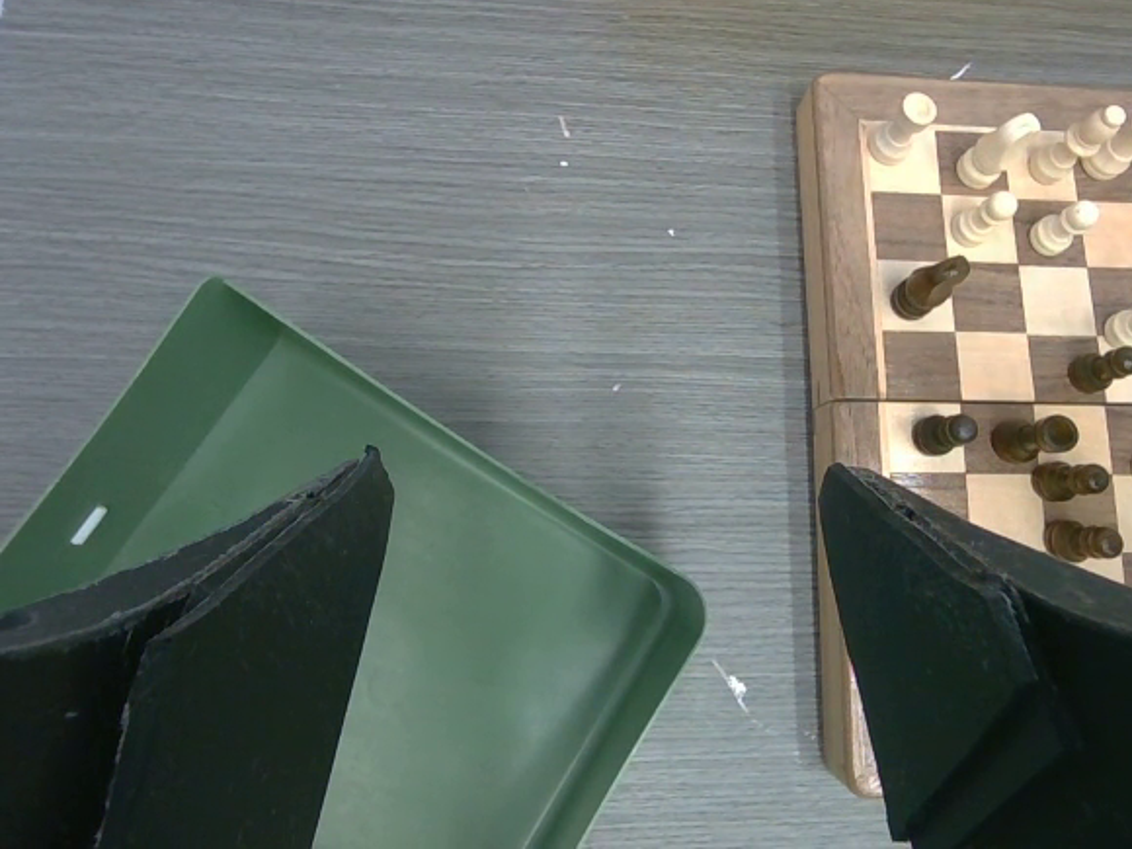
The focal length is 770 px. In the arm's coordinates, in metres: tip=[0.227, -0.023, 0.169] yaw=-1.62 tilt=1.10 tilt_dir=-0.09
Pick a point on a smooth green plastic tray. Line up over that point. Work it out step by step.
Smooth green plastic tray: pixel (490, 676)
Spot straight below the gripper: (587, 512)
Error right in the picture ≈ -0.034 m
Error up in the picture ≈ -0.059 m
Picture right, in the arm's axes = (cos(yaw), sin(yaw)) = (cos(-1.62), sin(-1.62)) = (-0.049, -0.999)
Picture up, in the arm's axes = (-sin(yaw), cos(yaw)) = (0.999, -0.049)
Move = error right · picture right + error up · picture up = -0.034 · (-0.049, -0.999) + (-0.059) · (0.999, -0.049) = (-0.057, 0.037) m
Goal = tip + move = (0.227, -0.023) + (-0.057, 0.037) = (0.170, 0.014) m
Distance to move = √((-0.057)² + 0.037²) = 0.068 m
Lined up to begin with (within 0.02 m)? 0.068 ≥ 0.02, so no
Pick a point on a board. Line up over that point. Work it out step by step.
Board: pixel (838, 244)
Spot straight below the gripper: (587, 512)
Error right in the picture ≈ 0.101 m
Error up in the picture ≈ 0.108 m
Picture right, in the arm's axes = (cos(yaw), sin(yaw)) = (cos(-1.62), sin(-1.62)) = (-0.049, -0.999)
Picture up, in the arm's axes = (-sin(yaw), cos(yaw)) = (0.999, -0.049)
Move = error right · picture right + error up · picture up = 0.101 · (-0.049, -0.999) + 0.108 · (0.999, -0.049) = (0.103, -0.106) m
Goal = tip + move = (0.227, -0.023) + (0.103, -0.106) = (0.330, -0.129) m
Distance to move = √(0.103² + (-0.106)²) = 0.148 m
Lined up to begin with (within 0.02 m)? 0.148 ≥ 0.02, so no
